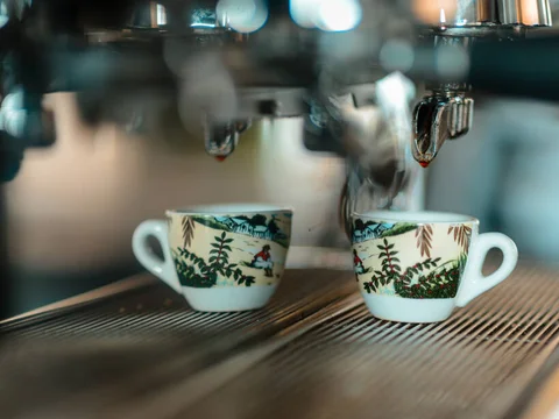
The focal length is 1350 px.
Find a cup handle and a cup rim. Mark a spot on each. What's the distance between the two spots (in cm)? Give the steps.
Cup handle: pixel (476, 265), depth ≈ 66.8 cm
Cup rim: pixel (228, 210), depth ≈ 70.4 cm
Gap across the image ≈ 12.9 cm
Depth gap = 70.4 - 66.8 = 3.6 cm
Total distance = √(gap across the image² + depth gap²) = √(12.9² + 3.6²) = 13.4 cm
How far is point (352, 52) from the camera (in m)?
0.850
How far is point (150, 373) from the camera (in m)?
0.568
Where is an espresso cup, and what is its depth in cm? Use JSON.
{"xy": [424, 263], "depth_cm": 64.5}
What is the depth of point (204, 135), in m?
0.731
